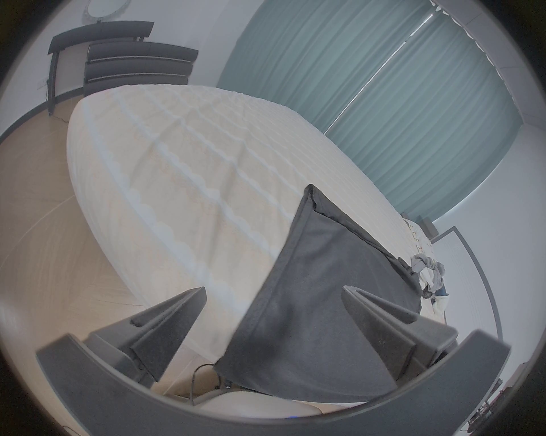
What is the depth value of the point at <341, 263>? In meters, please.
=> Approximately 0.228 m.
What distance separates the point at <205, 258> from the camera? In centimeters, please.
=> 13.3 cm or so.
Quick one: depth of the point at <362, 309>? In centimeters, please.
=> The depth is 6.3 cm.
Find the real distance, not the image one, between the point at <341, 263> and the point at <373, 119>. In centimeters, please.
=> 164.5 cm or so.
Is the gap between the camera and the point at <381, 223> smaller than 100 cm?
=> Yes
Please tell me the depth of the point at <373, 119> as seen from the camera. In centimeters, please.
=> Roughly 111.9 cm.
